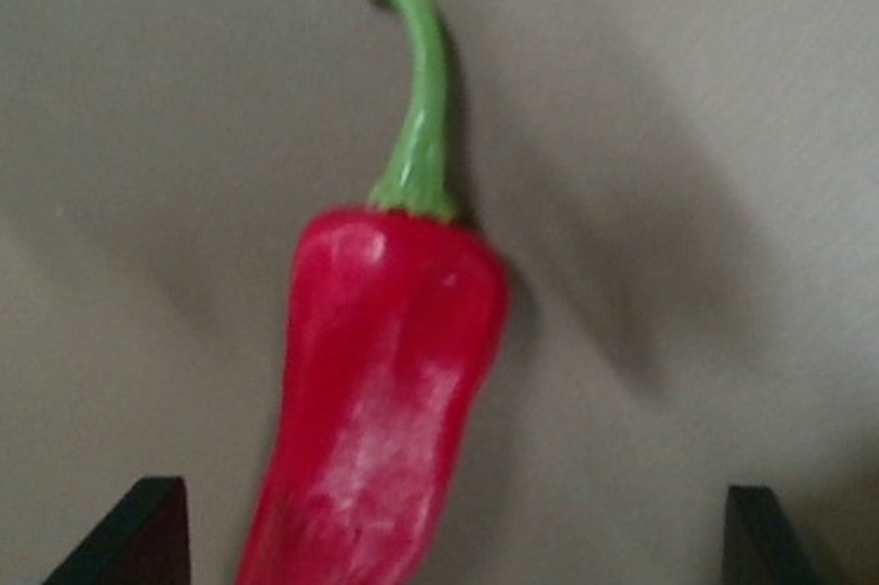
Prompt: up or down, end-effector frame, gripper line to the wrinkled glossy red chili pepper seen at (360, 471), how far
Response: That's 1.1 cm up, gripper frame.

Prompt: Am I to the right of the wrinkled glossy red chili pepper seen at (360, 471), meaning I should slide left? Return a boolean.
Response: true

